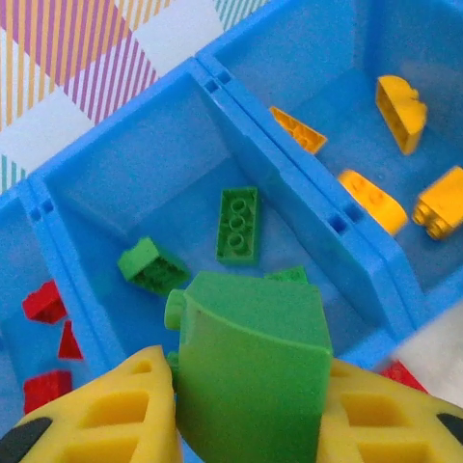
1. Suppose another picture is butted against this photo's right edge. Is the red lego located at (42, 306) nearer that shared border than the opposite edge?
No
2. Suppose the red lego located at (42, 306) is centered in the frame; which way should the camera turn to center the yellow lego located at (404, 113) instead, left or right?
Right
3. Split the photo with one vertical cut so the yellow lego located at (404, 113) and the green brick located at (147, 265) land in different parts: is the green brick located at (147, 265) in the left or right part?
Left
